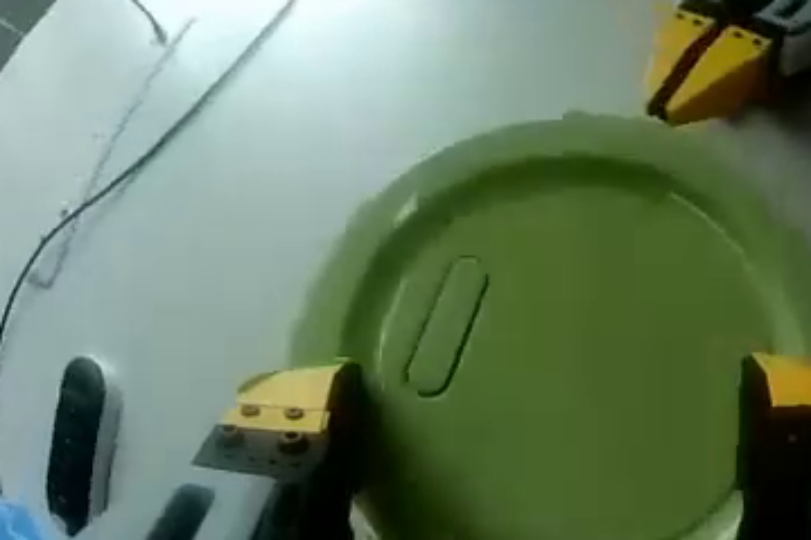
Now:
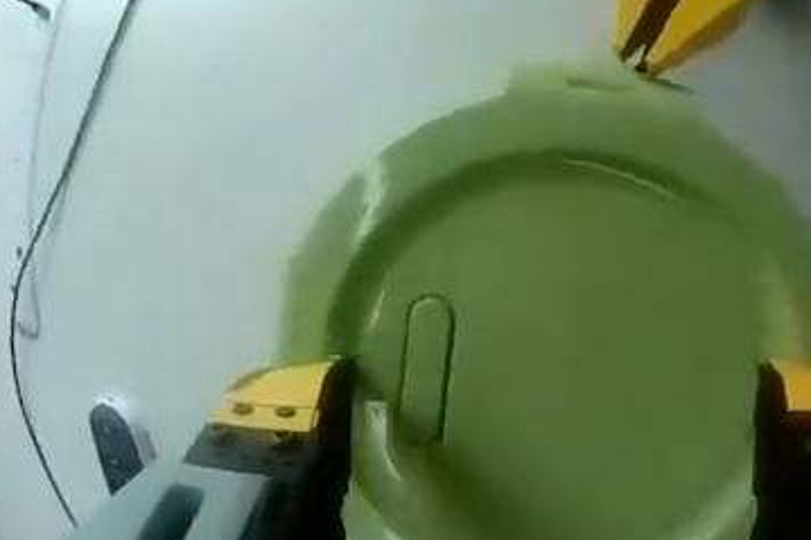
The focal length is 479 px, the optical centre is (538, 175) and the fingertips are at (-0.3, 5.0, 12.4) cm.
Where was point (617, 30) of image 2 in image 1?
[647, 93]
